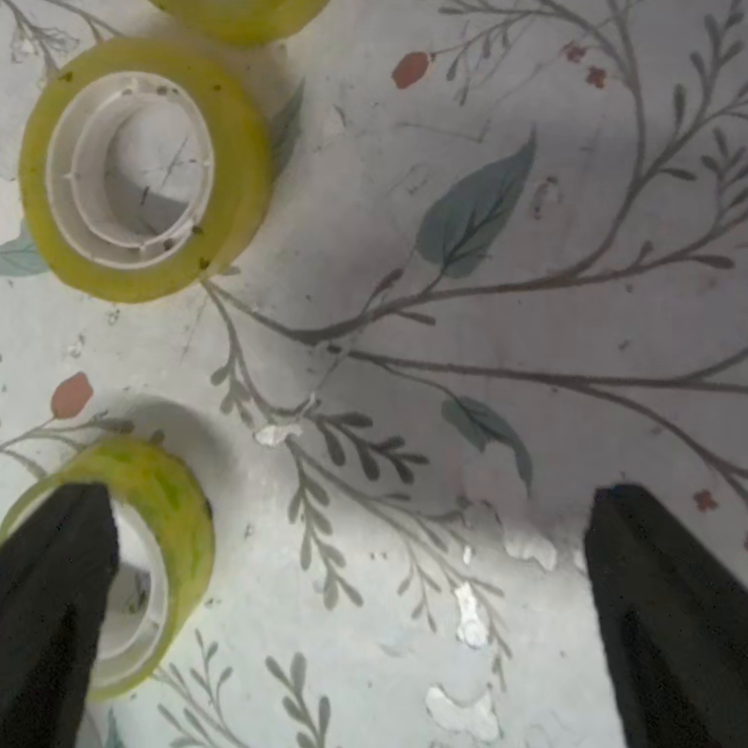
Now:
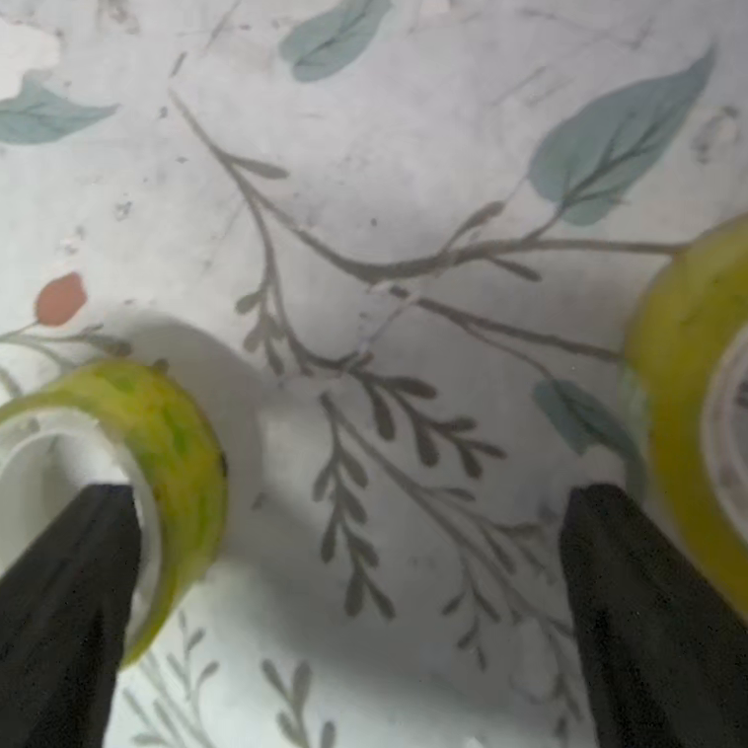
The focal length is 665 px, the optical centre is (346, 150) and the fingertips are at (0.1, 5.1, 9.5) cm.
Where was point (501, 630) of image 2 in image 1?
[443, 597]
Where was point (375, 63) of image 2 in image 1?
[294, 176]
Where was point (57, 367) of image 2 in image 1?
[74, 450]
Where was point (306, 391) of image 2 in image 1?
[273, 437]
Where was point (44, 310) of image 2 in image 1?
[59, 406]
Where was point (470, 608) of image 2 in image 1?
[418, 585]
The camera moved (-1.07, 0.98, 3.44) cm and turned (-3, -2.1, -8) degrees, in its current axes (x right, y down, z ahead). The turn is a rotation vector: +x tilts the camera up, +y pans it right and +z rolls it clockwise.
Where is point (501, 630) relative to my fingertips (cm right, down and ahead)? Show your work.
In image 1: (443, 597)
Lens distortion: small
Corrected for the turn = (443, 597) rotated by (3, 2.1, 8) degrees = (405, 560)
Shift in x = 405 − 501 = -96 px
Pixels from centre = 405 − 346 = 59 px
Depth = (focal length × move right − pixels from centre × move ahead) ÷ shift = (665 × (-1.07) − 59 × 3.44) ÷ (-96) = (-711.55 − 202.96) ÷ (-96) = -914.51 ÷ (-96) = 9.5 cm
Right of the camera ≈ 2.2 cm
Down from the camera ≈ 6.4 cm
From the fingertips = (right, down, depth) − fingertips = (2.2, 6.4, 9.5) − (0.1, 5.1, 9.5) = (2.1, 1.3, 0.0) cm
Between the fingers? maybe
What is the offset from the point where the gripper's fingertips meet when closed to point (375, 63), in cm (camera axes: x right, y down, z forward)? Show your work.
In image 1: (294, 176)
Lens distortion: small, but non-square pixels can throw off triangulation
Depth ≈ 10.9 cm
Right of the camera = (x − centre x) × depth ÷ focal length = (375 − 346) × 10.9 ÷ 665 = 0.5 cm
Down from the camera = (y − centre y) × depth ÷ focal length = (63 − 150) × 10.9 ÷ 665 = -1.4 cm
From the fingertips = (right, down, depth) − fingertips = (0.5, -1.4, 10.9) − (0.1, 5.1, 9.5) = (0.4, -6.5, 1.4) cm
Between the fingers? no
